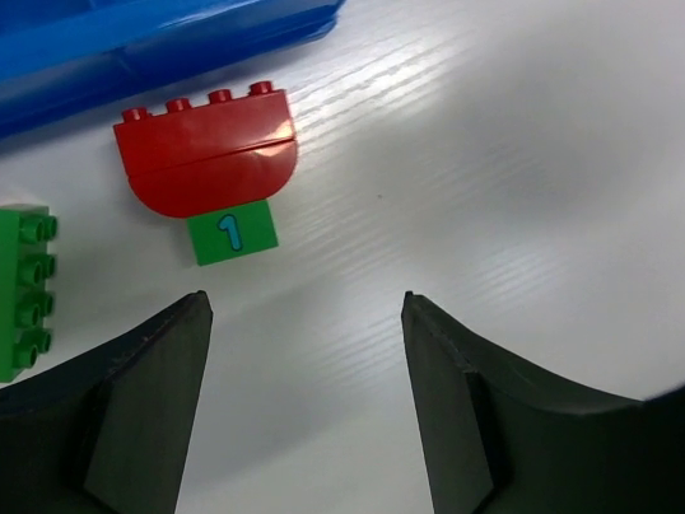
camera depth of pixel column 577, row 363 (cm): 27
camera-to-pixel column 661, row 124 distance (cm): 26
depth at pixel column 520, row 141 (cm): 24
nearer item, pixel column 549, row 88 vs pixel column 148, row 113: pixel column 148, row 113
